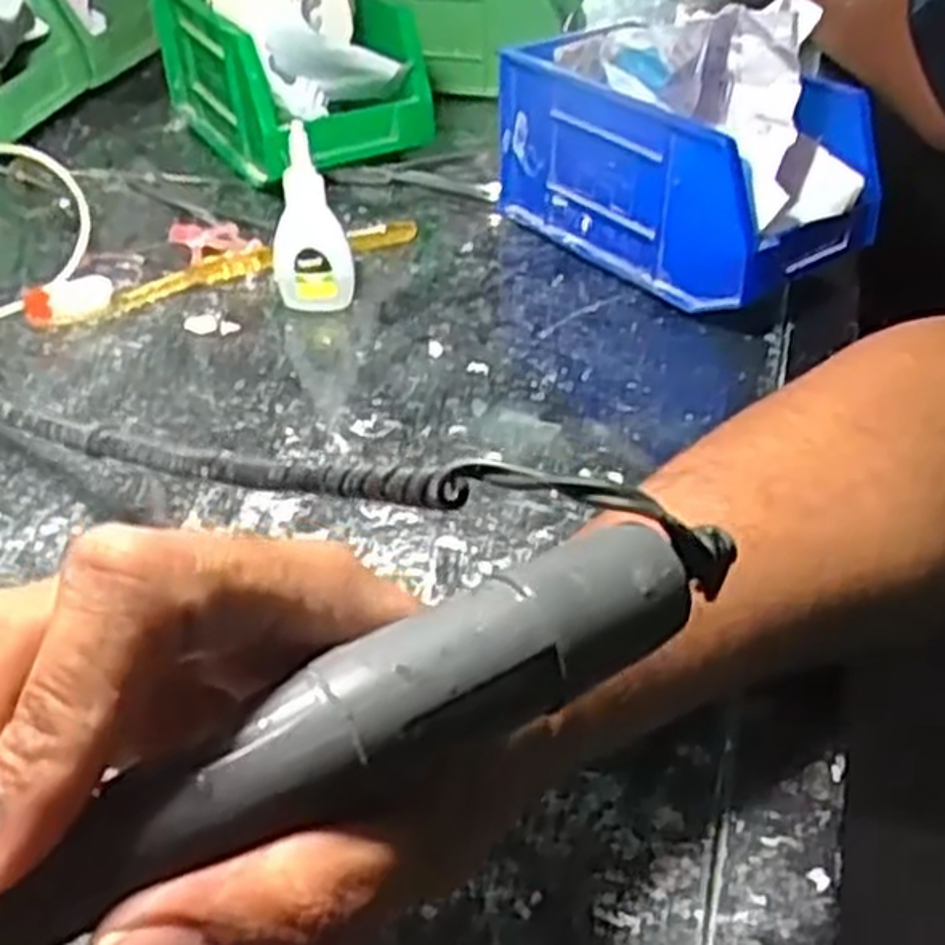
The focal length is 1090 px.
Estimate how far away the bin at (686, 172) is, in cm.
53.0
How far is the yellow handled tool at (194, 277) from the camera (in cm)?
52.6
